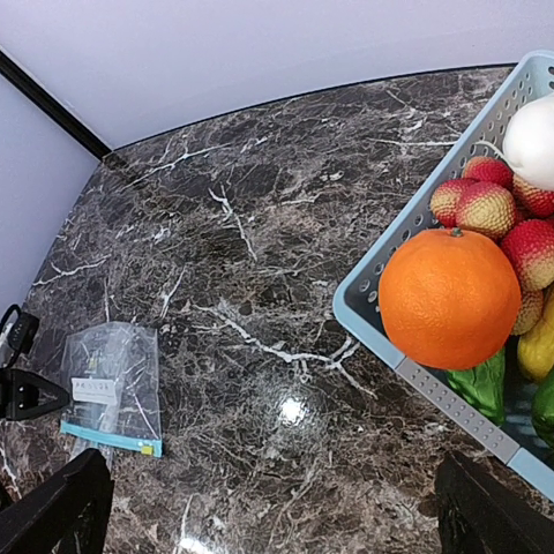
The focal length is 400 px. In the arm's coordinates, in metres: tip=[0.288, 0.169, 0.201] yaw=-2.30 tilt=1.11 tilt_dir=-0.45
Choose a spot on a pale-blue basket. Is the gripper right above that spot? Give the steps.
Pale-blue basket: at (553, 68)
Where the gripper would land: (412, 489)
Offset right in the image ≈ 0.210 m
Offset up in the image ≈ 0.277 m
Image right, in the arm's axes = (cos(yaw), sin(yaw)) = (cos(-2.30), sin(-2.30)) = (-0.666, -0.746)
Image up, in the arm's axes = (-sin(yaw), cos(yaw)) = (0.746, -0.666)
Move = offset right × image right + offset up × image up = 0.210 × (-0.666, -0.746) + 0.277 × (0.746, -0.666) = (0.067, -0.341) m
New position = tip + move = (0.288, 0.169) + (0.067, -0.341) = (0.355, -0.172) m
Distance to move = √(0.067² + (-0.341)²) = 0.348 m
Lined up (within 0.02 m)? 0.348 ≥ 0.02, so no
